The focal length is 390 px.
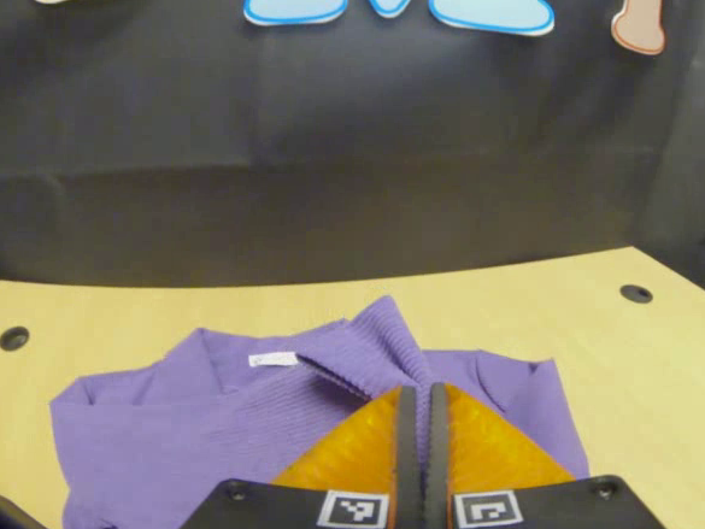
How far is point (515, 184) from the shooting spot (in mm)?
539

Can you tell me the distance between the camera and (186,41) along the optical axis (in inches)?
15.69

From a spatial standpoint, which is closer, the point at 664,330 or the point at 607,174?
the point at 664,330

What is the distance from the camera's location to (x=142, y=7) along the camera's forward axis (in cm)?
36.7

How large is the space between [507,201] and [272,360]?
427 mm

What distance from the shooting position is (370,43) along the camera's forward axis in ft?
1.329

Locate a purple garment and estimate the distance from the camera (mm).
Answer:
[180, 448], 298 mm

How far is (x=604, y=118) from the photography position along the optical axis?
0.488 m

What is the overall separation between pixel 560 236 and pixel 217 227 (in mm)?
567

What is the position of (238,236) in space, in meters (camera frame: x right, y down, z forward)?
(-0.167, -0.041, 0.540)

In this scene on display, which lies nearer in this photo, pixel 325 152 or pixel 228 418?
pixel 228 418

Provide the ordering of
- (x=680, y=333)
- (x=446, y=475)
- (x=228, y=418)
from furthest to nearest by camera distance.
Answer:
1. (x=680, y=333)
2. (x=228, y=418)
3. (x=446, y=475)

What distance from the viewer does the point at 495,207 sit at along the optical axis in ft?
1.824

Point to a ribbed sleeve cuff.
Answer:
(372,347)

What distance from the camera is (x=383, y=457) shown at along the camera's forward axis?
0.320 feet

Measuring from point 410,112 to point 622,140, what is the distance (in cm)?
39.2

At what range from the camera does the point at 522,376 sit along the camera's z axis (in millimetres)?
362

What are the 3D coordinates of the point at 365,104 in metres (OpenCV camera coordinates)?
(0.011, -0.230, 0.452)

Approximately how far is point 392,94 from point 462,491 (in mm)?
483
